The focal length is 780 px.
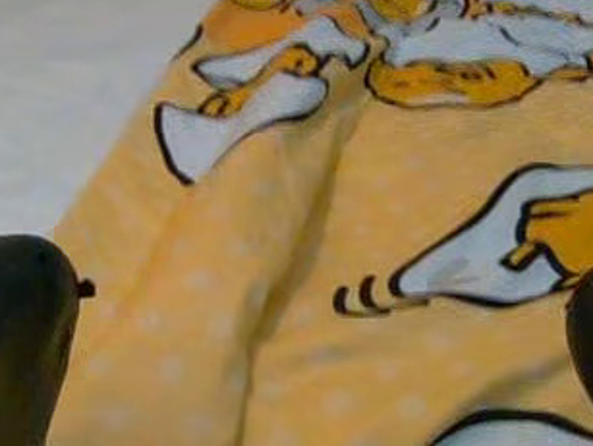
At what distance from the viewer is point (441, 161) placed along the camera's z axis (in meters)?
0.49

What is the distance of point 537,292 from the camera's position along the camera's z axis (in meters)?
0.38

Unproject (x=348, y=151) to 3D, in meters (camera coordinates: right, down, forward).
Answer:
(0.032, -0.045, 0.494)

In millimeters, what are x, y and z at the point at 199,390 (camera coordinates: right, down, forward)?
(-41, 70, 325)

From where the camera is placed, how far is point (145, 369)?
1.080ft

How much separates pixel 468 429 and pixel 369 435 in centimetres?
4.0

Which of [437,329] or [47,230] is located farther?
[47,230]

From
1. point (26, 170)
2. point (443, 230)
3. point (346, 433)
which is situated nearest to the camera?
point (346, 433)

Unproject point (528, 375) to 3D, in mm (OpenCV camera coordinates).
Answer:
(97, 65, 335)

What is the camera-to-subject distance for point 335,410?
12.80 inches

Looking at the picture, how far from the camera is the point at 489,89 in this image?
23.24 inches

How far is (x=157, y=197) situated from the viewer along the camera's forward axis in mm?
434

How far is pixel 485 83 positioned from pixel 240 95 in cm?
18.8

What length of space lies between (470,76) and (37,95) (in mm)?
335

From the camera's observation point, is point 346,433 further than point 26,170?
No

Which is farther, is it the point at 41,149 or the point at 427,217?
the point at 41,149

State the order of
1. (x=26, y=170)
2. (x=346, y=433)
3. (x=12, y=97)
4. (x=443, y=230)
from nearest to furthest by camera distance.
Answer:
(x=346, y=433) < (x=443, y=230) < (x=26, y=170) < (x=12, y=97)

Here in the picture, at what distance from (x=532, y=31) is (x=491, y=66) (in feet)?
0.35

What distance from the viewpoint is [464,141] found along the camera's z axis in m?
0.51

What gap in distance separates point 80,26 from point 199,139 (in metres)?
0.30

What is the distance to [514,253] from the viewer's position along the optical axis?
1.313 ft

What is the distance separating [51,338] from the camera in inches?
3.56

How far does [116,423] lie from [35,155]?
0.25 metres
